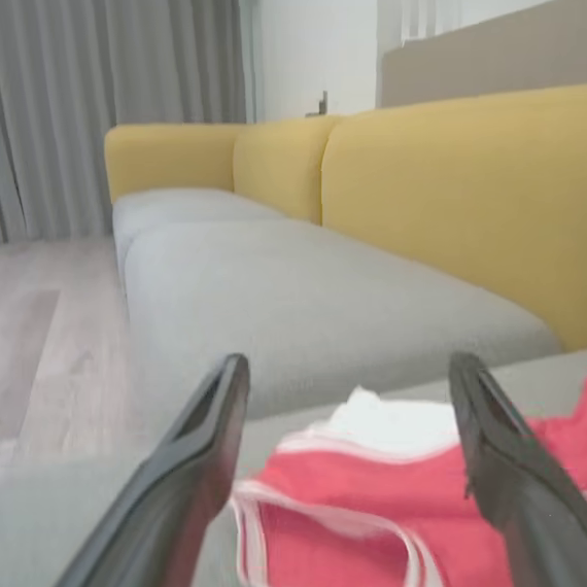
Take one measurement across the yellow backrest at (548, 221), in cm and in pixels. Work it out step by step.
Actual size ~ 42.0 cm
Edge pixels: (536, 91), (560, 338)
Apparent size = sqrt((560 - 536)**2 + (338 - 91)**2) = 248 px
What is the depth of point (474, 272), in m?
0.97
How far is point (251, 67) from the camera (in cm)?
321.9
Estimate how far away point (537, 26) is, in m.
1.14
